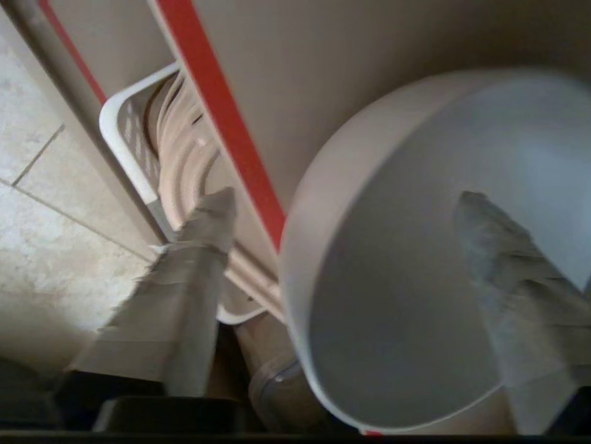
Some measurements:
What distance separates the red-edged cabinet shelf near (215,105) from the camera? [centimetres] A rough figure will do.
13 cm
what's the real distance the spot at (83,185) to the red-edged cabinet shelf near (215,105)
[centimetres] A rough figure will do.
54 cm
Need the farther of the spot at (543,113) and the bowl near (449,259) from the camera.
The bowl near (449,259)
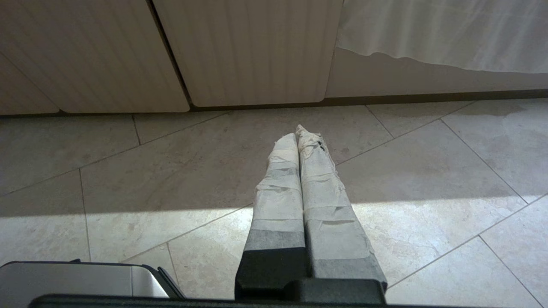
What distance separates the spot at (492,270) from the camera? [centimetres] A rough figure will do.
67 cm
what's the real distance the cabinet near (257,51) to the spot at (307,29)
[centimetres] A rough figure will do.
14 cm
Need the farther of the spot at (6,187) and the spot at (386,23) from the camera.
The spot at (6,187)
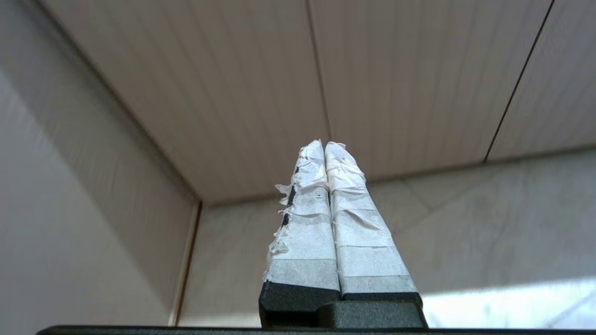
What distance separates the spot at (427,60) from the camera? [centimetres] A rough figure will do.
59 cm
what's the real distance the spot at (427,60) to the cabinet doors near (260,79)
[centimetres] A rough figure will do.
33 cm
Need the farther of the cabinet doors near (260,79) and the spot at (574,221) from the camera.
The spot at (574,221)
